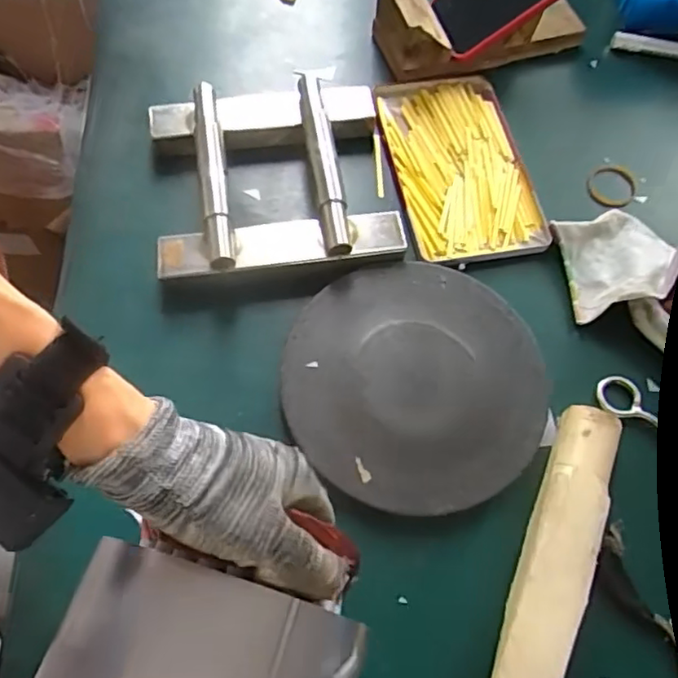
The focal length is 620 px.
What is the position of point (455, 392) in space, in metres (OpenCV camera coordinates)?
(0.085, 0.039, 0.454)

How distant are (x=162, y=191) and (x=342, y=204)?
0.529 feet

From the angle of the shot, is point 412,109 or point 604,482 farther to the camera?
point 412,109

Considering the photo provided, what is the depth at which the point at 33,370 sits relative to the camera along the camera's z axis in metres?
0.246

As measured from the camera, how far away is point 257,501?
10.74 inches

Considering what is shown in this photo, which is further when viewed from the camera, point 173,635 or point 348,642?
point 348,642

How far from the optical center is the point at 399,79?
1.942 feet

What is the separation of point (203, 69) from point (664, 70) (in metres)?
0.465

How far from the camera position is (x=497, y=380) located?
456mm

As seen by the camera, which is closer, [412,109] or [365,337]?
[365,337]

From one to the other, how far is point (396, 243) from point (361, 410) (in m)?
0.141

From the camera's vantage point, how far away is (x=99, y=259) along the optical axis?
0.494 meters

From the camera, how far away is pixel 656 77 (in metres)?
0.630

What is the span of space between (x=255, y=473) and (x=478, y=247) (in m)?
0.317

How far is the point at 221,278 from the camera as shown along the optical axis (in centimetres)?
49.0

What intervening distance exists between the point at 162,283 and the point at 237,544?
11.03 inches

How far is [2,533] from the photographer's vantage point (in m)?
0.272

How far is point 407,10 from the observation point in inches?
21.70

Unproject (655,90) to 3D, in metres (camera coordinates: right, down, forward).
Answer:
(0.320, -0.252, 0.624)

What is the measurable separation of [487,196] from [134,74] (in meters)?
0.341

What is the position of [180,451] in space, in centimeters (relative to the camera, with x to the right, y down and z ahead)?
(-6.9, 4.9, 26.8)

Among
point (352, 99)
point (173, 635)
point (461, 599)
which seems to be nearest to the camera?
point (173, 635)

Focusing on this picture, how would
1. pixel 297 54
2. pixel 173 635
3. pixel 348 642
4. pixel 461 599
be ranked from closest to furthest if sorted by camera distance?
pixel 173 635 → pixel 348 642 → pixel 461 599 → pixel 297 54
